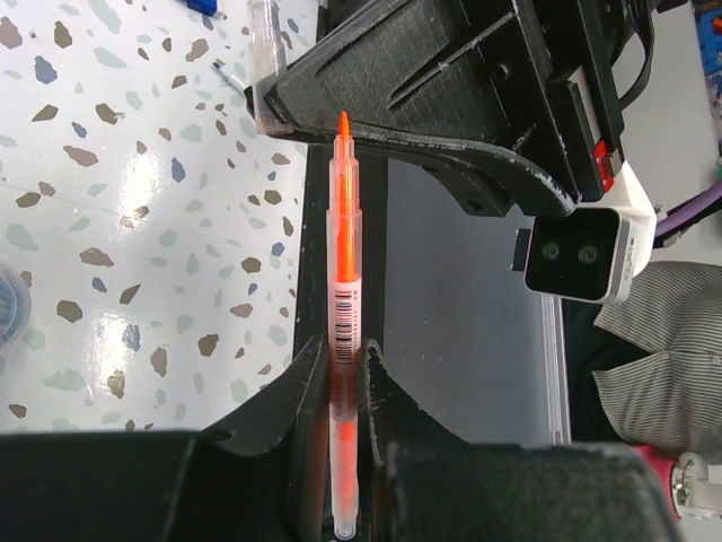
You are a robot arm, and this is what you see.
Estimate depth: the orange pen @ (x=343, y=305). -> Close to 12.8 cm.
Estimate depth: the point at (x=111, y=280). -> Close to 30.5 cm.
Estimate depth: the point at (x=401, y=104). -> Close to 13.4 cm.
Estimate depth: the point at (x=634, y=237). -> Close to 19.1 cm.
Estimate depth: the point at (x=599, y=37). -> Close to 14.8 cm.
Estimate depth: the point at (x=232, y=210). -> Close to 38.1 cm.
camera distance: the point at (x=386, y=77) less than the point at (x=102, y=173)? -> Yes
